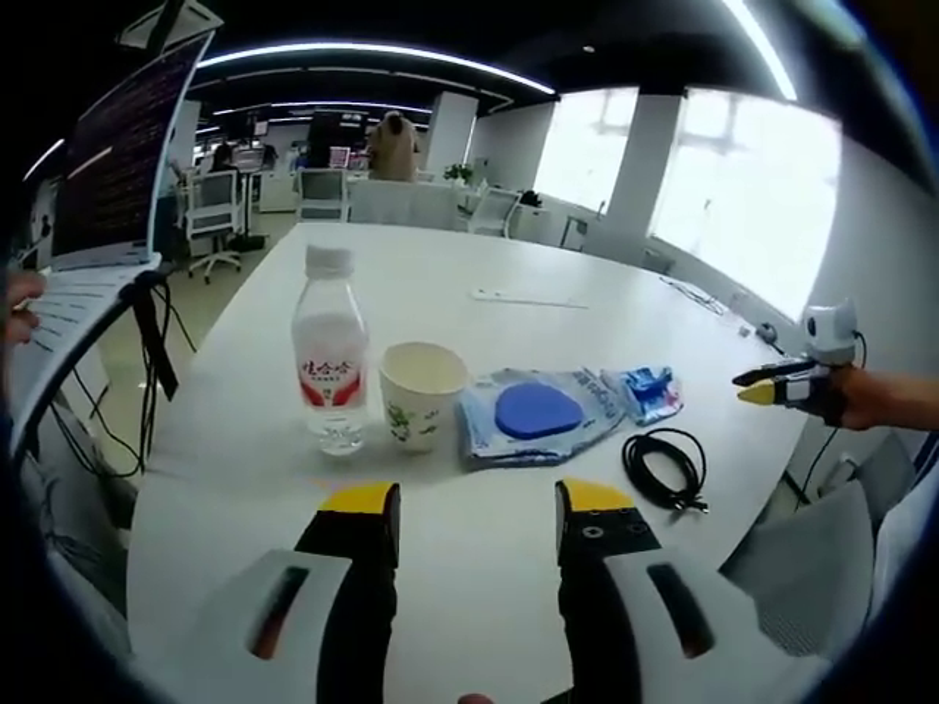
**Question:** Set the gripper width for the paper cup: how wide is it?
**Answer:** About 5.8 centimetres, judging by the image.

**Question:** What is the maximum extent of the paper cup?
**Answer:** Around 9.6 centimetres long.

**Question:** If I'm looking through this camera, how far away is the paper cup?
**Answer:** Roughly 22.0 centimetres.

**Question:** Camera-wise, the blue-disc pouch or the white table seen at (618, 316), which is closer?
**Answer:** That would be the blue-disc pouch.

